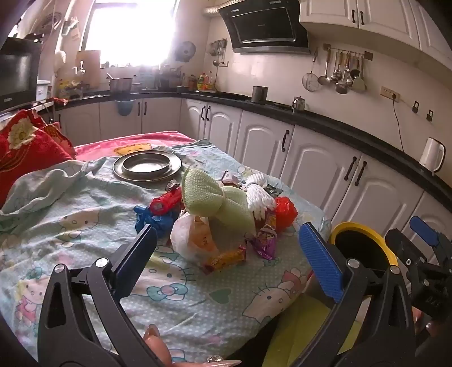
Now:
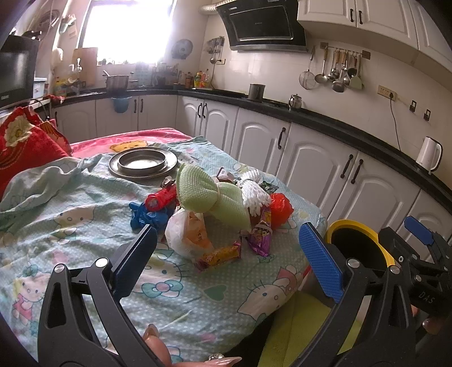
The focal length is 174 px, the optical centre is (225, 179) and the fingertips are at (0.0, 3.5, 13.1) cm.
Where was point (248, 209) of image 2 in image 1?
[253, 213]
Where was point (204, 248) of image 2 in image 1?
[209, 251]
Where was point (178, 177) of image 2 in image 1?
[183, 181]
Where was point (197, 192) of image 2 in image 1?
[203, 196]
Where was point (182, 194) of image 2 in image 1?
[187, 198]
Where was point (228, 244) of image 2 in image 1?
[233, 247]
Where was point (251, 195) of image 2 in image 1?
[256, 199]
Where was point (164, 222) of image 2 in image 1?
[169, 226]
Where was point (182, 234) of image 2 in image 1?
[188, 238]
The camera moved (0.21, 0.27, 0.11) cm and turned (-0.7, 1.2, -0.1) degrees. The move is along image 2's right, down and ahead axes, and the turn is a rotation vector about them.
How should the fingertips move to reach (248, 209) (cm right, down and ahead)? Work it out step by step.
Match in image 1: (253, 213)
Lens distortion: small
Corrected for the turn = (253, 213) rotated by (0.7, -1.2, 0.1) degrees = (249, 211)
Shift in y = 211 - 209 = 2 px, too small to triangulate
Depth by eye ≈ 27.0 cm
Right of the camera = (x - centre x) · depth / focal length = (248 - 225) · 27.0 / 174 = 3.6 cm
Down from the camera = (y - centre y) · depth / focal length = (209 - 179) · 27.0 / 174 = 4.7 cm
From the fingertips = (right, down, depth) - fingertips = (3.6, 4.7, 27.0) - (0.0, 3.5, 13.1) = (3.6, 1.2, 13.9) cm
Between the fingers? no
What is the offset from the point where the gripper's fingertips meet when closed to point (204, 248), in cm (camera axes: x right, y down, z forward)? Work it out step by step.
Match in image 1: (209, 251)
Lens distortion: small
Corrected for the turn = (209, 251) rotated by (0.7, -1.2, 0.1) degrees = (205, 249)
Shift in x = 205 - 204 = 1 px, too small to triangulate
Depth by eye ≈ 21.6 cm
Right of the camera ≈ -2.8 cm
Down from the camera ≈ 9.0 cm
From the fingertips = (right, down, depth) - fingertips = (-2.8, 9.0, 21.6) - (0.0, 3.5, 13.1) = (-2.8, 5.5, 8.5) cm
Between the fingers? no
